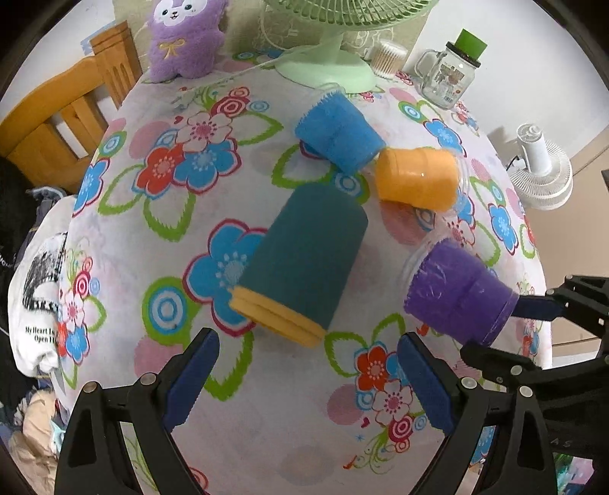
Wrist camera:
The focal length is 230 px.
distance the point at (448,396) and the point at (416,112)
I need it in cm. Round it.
~42 centimetres
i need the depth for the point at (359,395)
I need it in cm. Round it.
Approximately 17 centimetres.
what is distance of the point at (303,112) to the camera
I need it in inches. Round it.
Maybe 10 inches.
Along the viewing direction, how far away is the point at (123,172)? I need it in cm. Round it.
It's roughly 20 centimetres from the lens.
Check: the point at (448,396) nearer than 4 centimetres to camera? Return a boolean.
false
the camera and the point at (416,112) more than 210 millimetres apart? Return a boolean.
true
